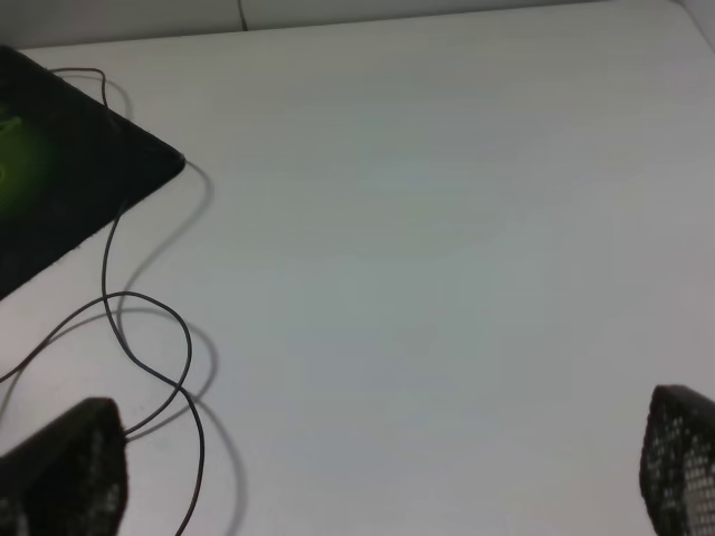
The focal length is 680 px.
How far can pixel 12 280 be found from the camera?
47.6 cm

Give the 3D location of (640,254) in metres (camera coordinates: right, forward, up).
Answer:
(0.194, 0.474, 0.010)

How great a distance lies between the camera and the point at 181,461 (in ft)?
1.27

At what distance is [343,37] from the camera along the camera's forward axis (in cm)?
66.3

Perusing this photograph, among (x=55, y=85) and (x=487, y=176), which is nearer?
(x=487, y=176)

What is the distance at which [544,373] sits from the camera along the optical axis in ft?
1.36

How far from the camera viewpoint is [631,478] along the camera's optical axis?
37.1 centimetres

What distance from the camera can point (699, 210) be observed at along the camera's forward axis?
0.50 meters

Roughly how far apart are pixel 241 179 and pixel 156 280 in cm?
11.2

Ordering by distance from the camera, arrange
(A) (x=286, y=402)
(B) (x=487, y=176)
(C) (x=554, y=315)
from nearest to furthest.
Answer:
(A) (x=286, y=402) < (C) (x=554, y=315) < (B) (x=487, y=176)

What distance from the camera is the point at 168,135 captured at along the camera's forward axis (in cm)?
57.5

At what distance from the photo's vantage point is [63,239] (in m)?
0.50

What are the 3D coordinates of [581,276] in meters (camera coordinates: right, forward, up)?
(0.150, 0.463, -0.005)

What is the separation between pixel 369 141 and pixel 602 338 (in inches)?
9.71

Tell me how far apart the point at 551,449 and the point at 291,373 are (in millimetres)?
159

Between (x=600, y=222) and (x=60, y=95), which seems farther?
(x=60, y=95)

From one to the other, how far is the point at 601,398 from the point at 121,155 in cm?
40.1

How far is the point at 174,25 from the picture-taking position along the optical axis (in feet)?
2.18

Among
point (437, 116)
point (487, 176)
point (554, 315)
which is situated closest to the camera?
point (554, 315)

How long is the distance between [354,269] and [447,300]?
6.9 centimetres

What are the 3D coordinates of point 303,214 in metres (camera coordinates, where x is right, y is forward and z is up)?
(-0.043, 0.511, 0.040)

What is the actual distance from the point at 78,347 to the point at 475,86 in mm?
390

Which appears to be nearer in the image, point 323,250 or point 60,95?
point 323,250
